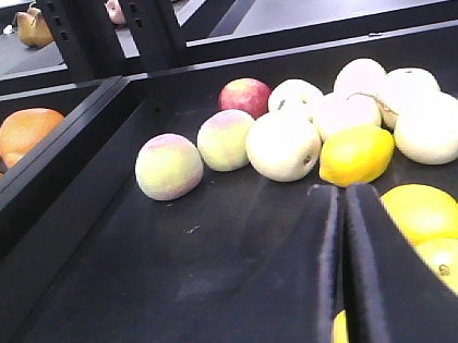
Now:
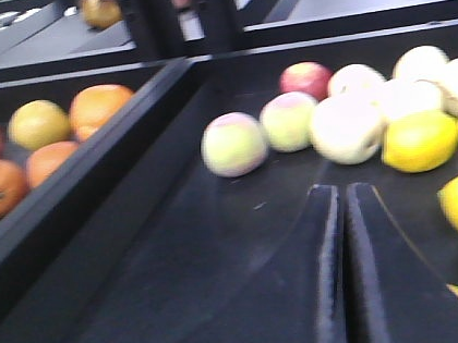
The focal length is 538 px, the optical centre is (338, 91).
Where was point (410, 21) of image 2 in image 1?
[351, 33]
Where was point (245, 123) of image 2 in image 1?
[179, 144]
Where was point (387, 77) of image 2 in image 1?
[325, 91]
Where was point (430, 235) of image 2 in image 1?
hidden
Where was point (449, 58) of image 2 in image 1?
[387, 70]
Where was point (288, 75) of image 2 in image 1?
[227, 92]
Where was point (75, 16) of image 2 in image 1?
[14, 34]
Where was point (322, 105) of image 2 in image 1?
[258, 122]
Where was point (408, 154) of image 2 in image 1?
[343, 169]
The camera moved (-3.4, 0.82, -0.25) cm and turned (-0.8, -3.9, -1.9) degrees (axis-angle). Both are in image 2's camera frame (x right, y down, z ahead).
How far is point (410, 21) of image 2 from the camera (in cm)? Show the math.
Same point in image 1: (351, 33)
Lens distortion: small
Without the rotation = (351, 33) rotated by (0.8, 3.9, 1.9) degrees = (390, 26)
Shift in x = 390 - 410 = -20 px
Pixels from centre = 390 - 338 = 52 px
Depth = (focal length * move right - pixels from centre * move ahead) / shift = (538 * (-3.4) - 52 * (-0.25)) / (-20) = (-1829.2 - (-13)) / (-20) = -1816.2 / (-20) = 90.8 cm
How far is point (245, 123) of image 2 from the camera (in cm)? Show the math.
Same point in image 1: (179, 144)
Lens distortion: small
Without the rotation = (179, 144) rotated by (0.8, 3.9, 1.9) degrees = (217, 131)
Shift in x = 217 - 245 = -28 px
Pixels from centre = 217 - 338 = -121 px
Depth = (focal length * move right - pixels from centre * move ahead) / shift = (538 * (-3.4) - (-121) * (-0.25)) / (-28) = (-1829.2 - 30.25) / (-28) = -1859.45 / (-28) = 66.4 cm
